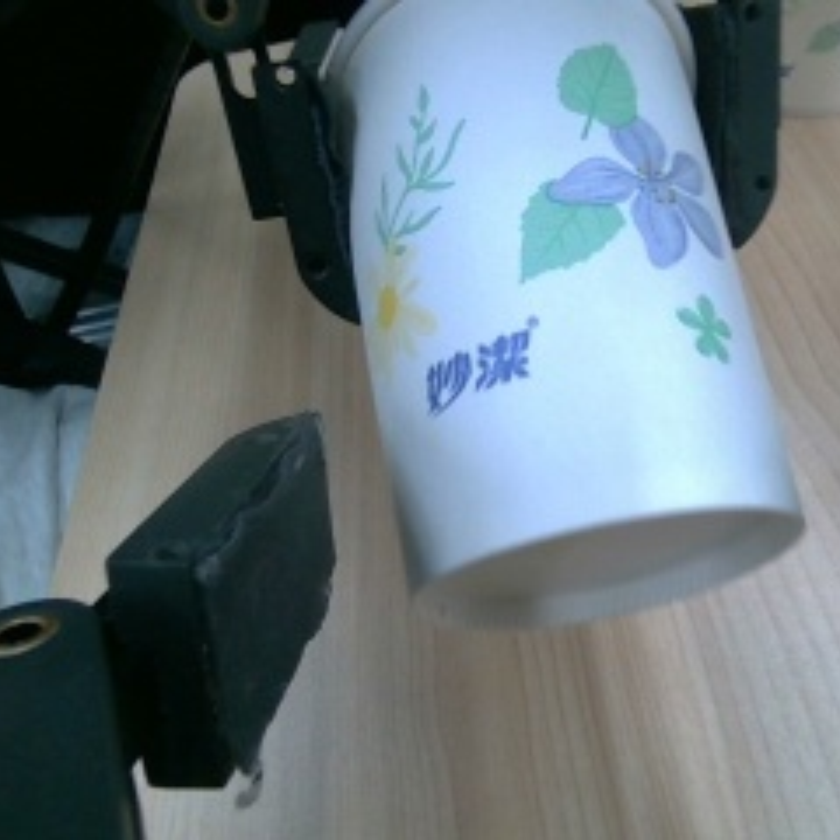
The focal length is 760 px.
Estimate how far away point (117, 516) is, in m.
0.242
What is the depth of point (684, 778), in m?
0.173
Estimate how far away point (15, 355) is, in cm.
35.0
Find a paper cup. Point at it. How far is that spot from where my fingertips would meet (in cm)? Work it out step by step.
Where the fingertips would meet: at (590, 463), depth ~ 11.2 cm
Paper cup: at (575, 400), depth ~ 8.9 cm
Forward = object depth - fingertip depth = 8.9 - 11.2 = -2.3 cm
Right of the fingertips ~ -0.4 cm
Down from the fingertips ~ -0.9 cm
Total distance = sqrt(forward**2 + right**2 + down**2) = sqrt((-2.3)**2 + (-0.4)**2 + (-0.9)**2) = 2.5 cm
